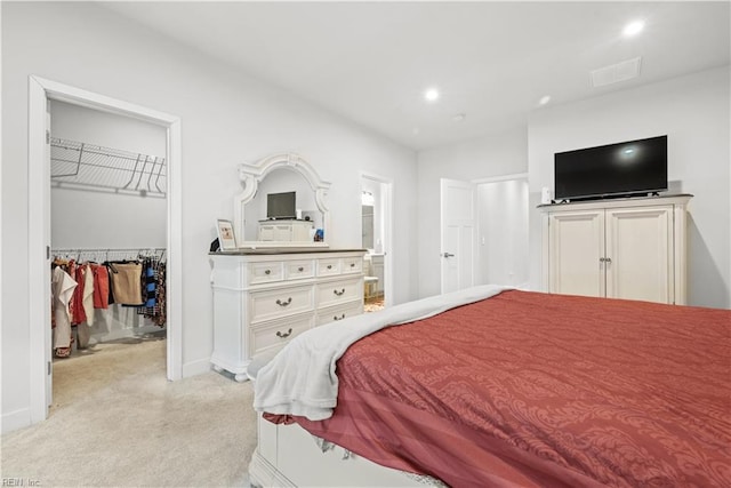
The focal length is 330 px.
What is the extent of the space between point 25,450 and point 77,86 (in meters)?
2.09

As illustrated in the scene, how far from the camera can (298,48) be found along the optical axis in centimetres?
270

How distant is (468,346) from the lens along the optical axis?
1092 millimetres

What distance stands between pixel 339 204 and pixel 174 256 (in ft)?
6.47

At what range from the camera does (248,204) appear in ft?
9.85

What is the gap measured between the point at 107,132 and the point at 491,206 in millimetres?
5921

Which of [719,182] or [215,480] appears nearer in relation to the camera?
[215,480]

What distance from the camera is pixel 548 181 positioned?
3807 mm

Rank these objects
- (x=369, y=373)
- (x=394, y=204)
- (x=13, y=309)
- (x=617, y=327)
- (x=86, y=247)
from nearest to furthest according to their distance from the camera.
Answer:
(x=369, y=373) < (x=617, y=327) < (x=13, y=309) < (x=86, y=247) < (x=394, y=204)

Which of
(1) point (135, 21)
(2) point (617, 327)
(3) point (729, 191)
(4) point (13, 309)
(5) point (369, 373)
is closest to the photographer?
(5) point (369, 373)

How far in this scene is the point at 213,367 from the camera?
274 centimetres

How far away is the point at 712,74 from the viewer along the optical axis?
9.84ft

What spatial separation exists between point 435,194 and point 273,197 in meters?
2.95

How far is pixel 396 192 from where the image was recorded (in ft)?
16.6

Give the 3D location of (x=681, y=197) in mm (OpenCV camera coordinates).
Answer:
(2574, -382, 2707)

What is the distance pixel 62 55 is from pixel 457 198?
4.16 metres

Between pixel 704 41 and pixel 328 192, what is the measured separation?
3.47 m

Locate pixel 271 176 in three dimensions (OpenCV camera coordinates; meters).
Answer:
(-0.91, -0.65, 3.20)

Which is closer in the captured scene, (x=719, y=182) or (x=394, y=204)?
(x=719, y=182)

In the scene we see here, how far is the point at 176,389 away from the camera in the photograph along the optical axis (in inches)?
92.6

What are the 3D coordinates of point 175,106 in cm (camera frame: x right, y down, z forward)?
(-148, -106, 258)

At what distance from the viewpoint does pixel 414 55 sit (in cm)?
278

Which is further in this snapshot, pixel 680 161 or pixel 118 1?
pixel 680 161
